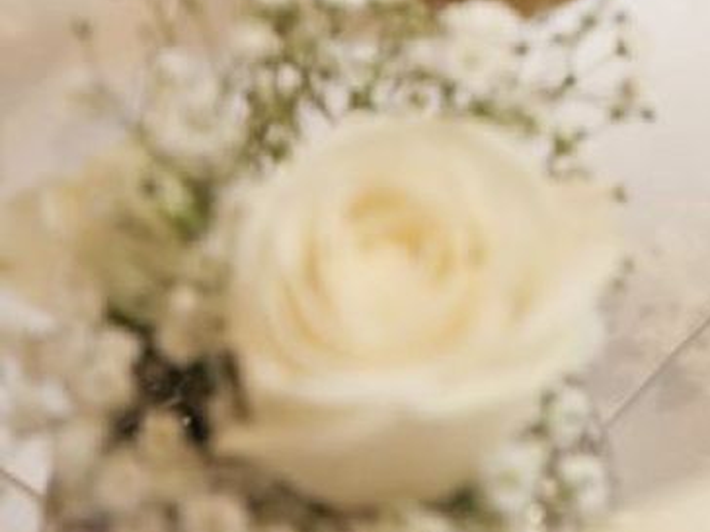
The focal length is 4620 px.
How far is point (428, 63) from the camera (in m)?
0.75
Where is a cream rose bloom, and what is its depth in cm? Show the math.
Position in the image: (406, 304)
Endpoints: (258, 468), (539, 166)
Span in pixels = √((539 − 258)² + (468 − 166)²) = 413 px
Actual span ≈ 6.4 cm
Distance from the camera = focal length × actual span / span in pixels = 4620 × 6.4 / 413 = 71.6 cm
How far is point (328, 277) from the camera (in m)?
0.72
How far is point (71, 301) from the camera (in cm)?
73.4
